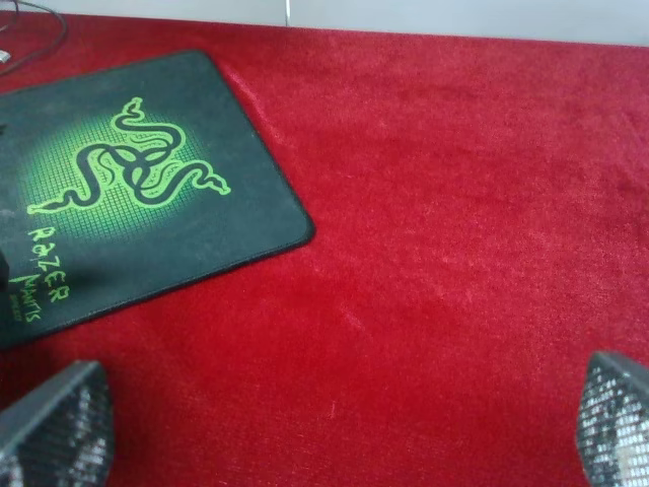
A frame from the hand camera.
Seen from the camera, which is farther off, the spot at (376,99) or the spot at (138,245)? Use a full sentence. Between the spot at (376,99) and the spot at (138,245), the object deeper in the scene is the spot at (376,99).
What's the spatial distance between the spot at (47,271) and the spot at (182,188)? Use a full sentence. The Euclidean distance from the spot at (47,271) to the spot at (182,188) measures 11.9 centimeters.
How much farther than the spot at (379,456) is the spot at (47,271) from the camera? Use a full sentence. In this image, the spot at (47,271) is behind the spot at (379,456) by roughly 7.7 centimeters.
Report the depth value at the spot at (182,188). Use a full sentence. The spot at (182,188) appears at a camera distance of 50.1 centimeters.
Between the spot at (286,410) and the spot at (613,261), what's closest to the camera? Use a full sentence. In the comparison between the spot at (286,410) and the spot at (613,261), the closer to the camera is the spot at (286,410).
How much distance lies between the spot at (376,99) and the spot at (286,410), point to point? Use a full sentence. Measured in 3D, the distance from the spot at (376,99) to the spot at (286,410) is 31.4 centimeters.
